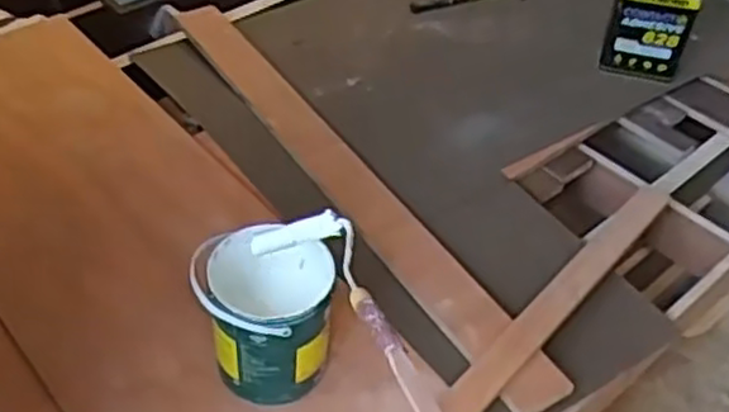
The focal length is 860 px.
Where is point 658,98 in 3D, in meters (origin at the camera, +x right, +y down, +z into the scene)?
(0.623, -0.228, 1.837)

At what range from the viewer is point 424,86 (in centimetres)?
181.7

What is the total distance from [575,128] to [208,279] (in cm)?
92.9

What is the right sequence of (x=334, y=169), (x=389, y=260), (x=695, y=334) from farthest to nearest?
(x=695, y=334) → (x=334, y=169) → (x=389, y=260)

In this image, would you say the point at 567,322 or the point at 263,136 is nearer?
the point at 567,322

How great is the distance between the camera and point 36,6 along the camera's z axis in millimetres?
2066

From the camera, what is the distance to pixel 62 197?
141.7cm

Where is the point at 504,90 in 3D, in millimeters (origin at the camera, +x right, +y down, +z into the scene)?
(296, -243, 1828)

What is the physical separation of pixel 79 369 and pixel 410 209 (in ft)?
2.02

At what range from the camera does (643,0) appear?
69.38 inches

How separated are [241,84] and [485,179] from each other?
0.51 m

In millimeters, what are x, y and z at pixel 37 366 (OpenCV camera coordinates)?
(-473, 232, 1236)

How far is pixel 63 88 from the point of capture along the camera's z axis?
5.460 ft

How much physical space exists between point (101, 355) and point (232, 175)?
44.1cm

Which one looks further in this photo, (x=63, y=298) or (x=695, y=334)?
(x=695, y=334)

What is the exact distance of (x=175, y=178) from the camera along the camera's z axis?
1.49 m

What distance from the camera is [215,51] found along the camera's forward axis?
1.78 m

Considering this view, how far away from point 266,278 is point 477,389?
0.35m

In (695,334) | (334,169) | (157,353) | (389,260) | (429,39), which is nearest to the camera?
(157,353)

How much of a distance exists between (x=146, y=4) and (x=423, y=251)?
1.01 meters

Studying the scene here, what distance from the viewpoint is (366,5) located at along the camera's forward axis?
2.06m

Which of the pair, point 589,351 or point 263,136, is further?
point 263,136

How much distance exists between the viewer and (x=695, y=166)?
5.834 feet
